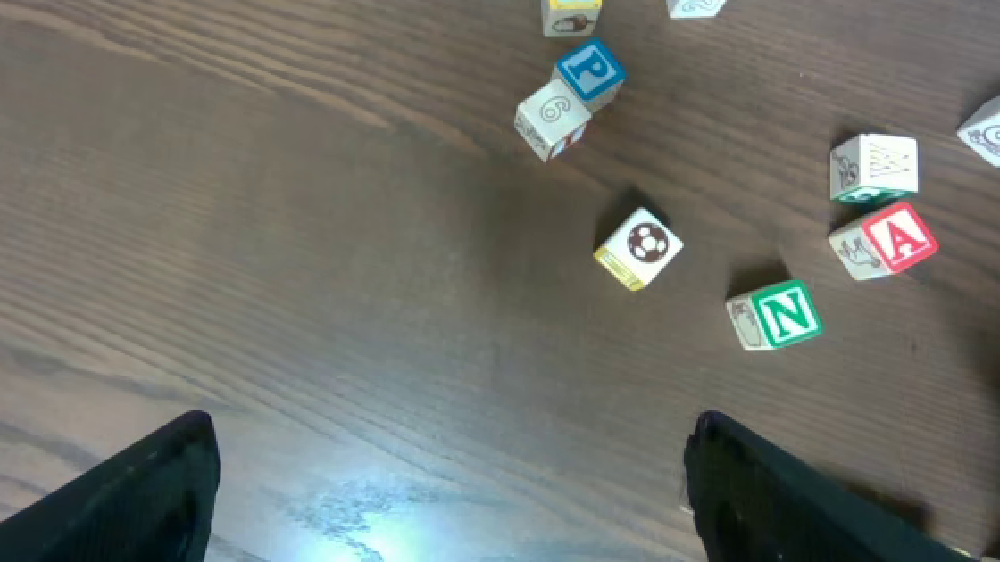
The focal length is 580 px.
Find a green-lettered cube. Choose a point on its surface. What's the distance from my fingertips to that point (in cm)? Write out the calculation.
Where the fingertips would meet: at (440, 446), depth ≈ 9.5 cm
Green-lettered cube: at (774, 314), depth ≈ 29.1 cm
Ahead = object depth - fingertip depth = 29.1 - 9.5 = 19.6 cm
Right of the fingertips ≈ 16.6 cm
Down from the fingertips ≈ 0.3 cm
Straight-line distance = √(ahead² + right² + down²) = √(19.6² + 16.6² + 0.3²) = 25.7 cm
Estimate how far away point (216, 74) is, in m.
0.36
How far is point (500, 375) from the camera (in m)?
0.32
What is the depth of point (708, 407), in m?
0.31
